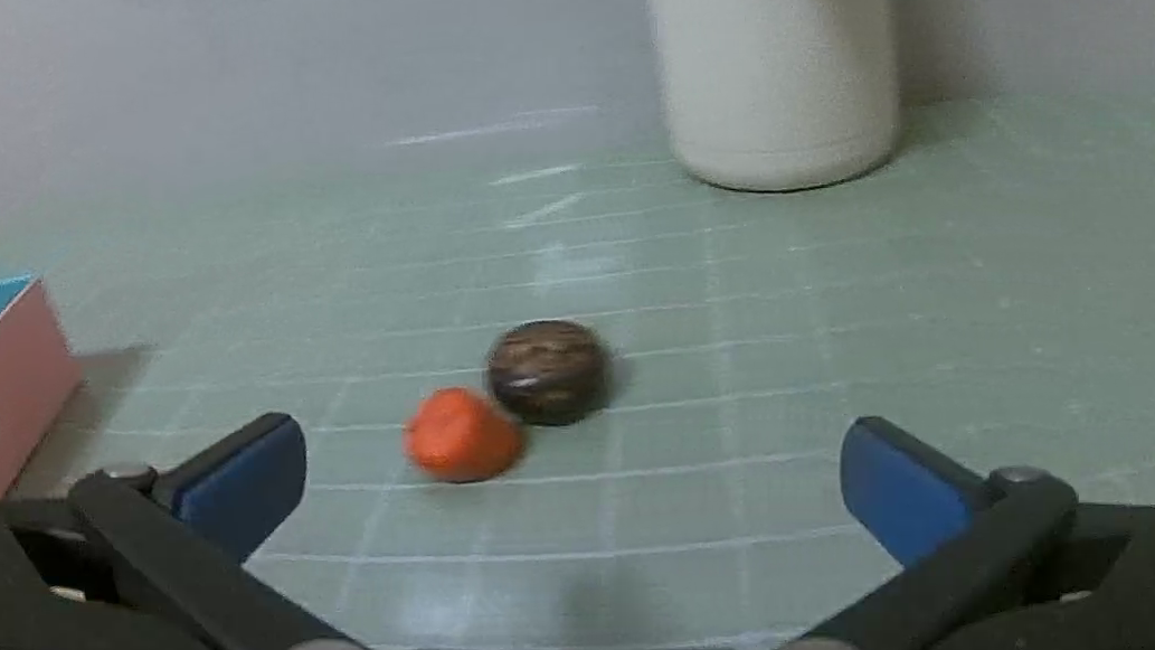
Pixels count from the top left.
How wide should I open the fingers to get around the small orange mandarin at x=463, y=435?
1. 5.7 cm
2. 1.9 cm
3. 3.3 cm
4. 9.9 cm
3
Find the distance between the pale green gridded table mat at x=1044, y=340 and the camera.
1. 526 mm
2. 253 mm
2
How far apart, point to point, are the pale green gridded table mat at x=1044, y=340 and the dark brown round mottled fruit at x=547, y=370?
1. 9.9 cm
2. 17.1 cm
2
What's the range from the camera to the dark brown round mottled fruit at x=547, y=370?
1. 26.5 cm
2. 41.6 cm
1
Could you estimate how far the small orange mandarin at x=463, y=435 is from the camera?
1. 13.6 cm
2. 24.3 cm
2
